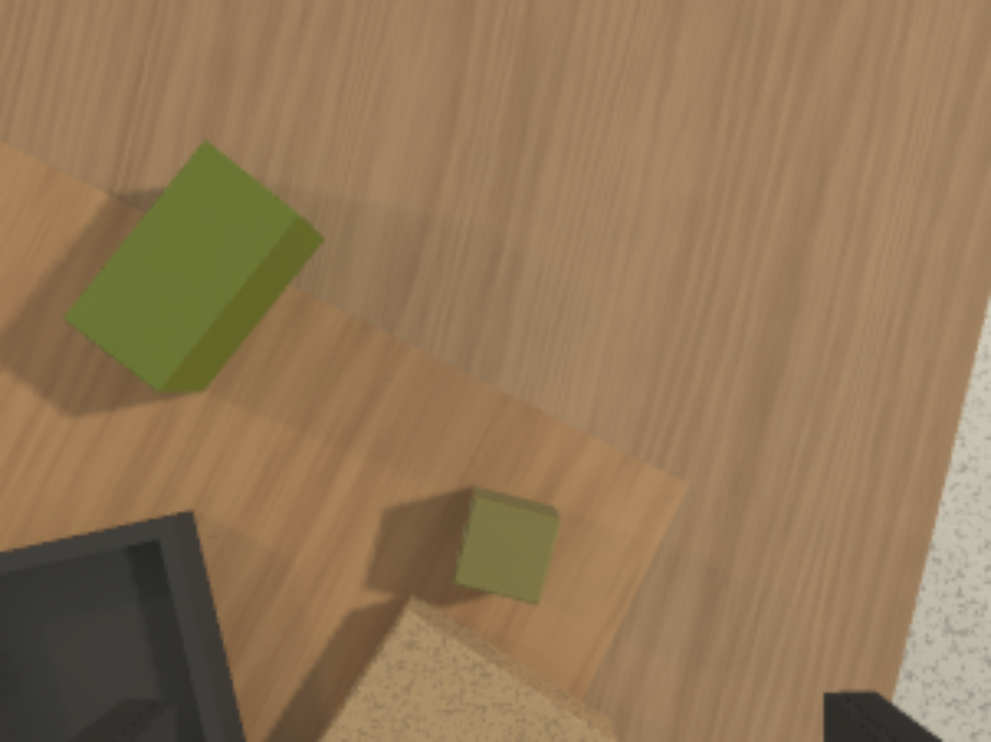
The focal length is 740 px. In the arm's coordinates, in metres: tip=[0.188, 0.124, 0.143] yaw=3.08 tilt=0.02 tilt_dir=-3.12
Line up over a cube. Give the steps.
Cube: at (506, 546)
Where the gripper would land: (491, 525)
Offset right in the picture ~ 0.007 m
Offset up in the picture ~ -0.009 m
Picture right, in the arm's axes = (cos(yaw), sin(yaw)) = (cos(3.08), sin(3.08)) = (-0.998, 0.062)
Picture up, in the arm's axes = (-sin(yaw), cos(yaw)) = (-0.062, -0.998)
Move = offset right * picture right + offset up * picture up = 0.007 * (-0.998, 0.062) + (-0.009) * (-0.062, -0.998) = (-0.006, 0.009) m
Target = tip + move = (0.188, 0.124) + (-0.006, 0.009) = (0.182, 0.133) m
Distance to move = sqrt((-0.006)**2 + 0.009**2) = 0.011 m
Lined up before moving (within 0.02 m)? 0.011 < 0.02, so yes
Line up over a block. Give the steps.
Block: at (195, 274)
Where the gripper would land: (491, 525)
Offset right in the picture ~ -0.114 m
Offset up in the picture ~ 0.101 m
Picture right, in the arm's axes = (cos(yaw), sin(yaw)) = (cos(3.08), sin(3.08)) = (-0.998, 0.062)
Picture up, in the arm's axes = (-sin(yaw), cos(yaw)) = (-0.062, -0.998)
Move = offset right * picture right + offset up * picture up = -0.114 * (-0.998, 0.062) + 0.101 * (-0.062, -0.998) = (0.108, -0.108) m
Target = tip + move = (0.188, 0.124) + (0.108, -0.108) = (0.296, 0.016) m
Distance to move = sqrt(0.108**2 + (-0.108)**2) = 0.153 m
Lined up before moving (within 0.02 m)? 0.153 >= 0.02, so no
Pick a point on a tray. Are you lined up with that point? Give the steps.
Tray: at (86, 651)
Where the gripper would land: (491, 525)
Offset right in the picture ~ -0.182 m
Offset up in the picture ~ -0.061 m
Picture right, in the arm's axes = (cos(yaw), sin(yaw)) = (cos(3.08), sin(3.08)) = (-0.998, 0.062)
Picture up, in the arm's axes = (-sin(yaw), cos(yaw)) = (-0.062, -0.998)
Move = offset right * picture right + offset up * picture up = -0.182 * (-0.998, 0.062) + (-0.061) * (-0.062, -0.998) = (0.185, 0.050) m
Target = tip + move = (0.188, 0.124) + (0.185, 0.050) = (0.373, 0.174) m
Distance to move = sqrt(0.185**2 + 0.050**2) = 0.192 m
Lined up (within 0.02 m)? 0.192 >= 0.02, so no
